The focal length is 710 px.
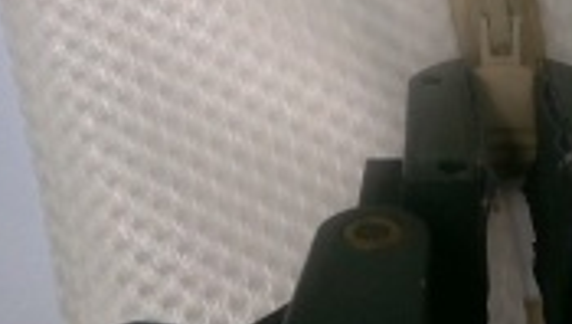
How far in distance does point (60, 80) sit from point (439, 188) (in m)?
0.086

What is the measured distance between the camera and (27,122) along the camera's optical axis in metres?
0.140

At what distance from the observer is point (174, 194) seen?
134 mm

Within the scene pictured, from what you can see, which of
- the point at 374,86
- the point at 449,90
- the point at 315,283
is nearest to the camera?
the point at 315,283

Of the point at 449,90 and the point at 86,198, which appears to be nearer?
the point at 449,90

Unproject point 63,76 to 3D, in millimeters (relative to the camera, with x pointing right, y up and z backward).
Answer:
(-39, 16, -136)

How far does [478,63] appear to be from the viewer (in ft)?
0.325

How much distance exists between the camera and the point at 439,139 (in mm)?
81

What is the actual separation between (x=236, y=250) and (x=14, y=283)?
0.144ft

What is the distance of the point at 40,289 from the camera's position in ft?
0.481

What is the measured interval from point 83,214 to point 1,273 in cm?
2.2

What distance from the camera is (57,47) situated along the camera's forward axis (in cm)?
13.6

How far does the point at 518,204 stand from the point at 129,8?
7.7cm

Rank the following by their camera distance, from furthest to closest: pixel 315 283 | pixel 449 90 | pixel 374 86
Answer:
pixel 374 86 > pixel 449 90 > pixel 315 283

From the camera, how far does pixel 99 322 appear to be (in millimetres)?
141

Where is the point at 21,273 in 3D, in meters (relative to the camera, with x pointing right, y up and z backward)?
(-0.048, -0.020, -0.147)

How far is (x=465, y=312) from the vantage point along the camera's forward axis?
76 mm

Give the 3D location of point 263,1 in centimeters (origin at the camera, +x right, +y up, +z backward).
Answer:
(-0.4, 2.8, -12.7)

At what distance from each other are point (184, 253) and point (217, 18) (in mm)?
42

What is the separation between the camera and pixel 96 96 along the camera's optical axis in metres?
0.135

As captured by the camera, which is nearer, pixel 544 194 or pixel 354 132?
pixel 544 194
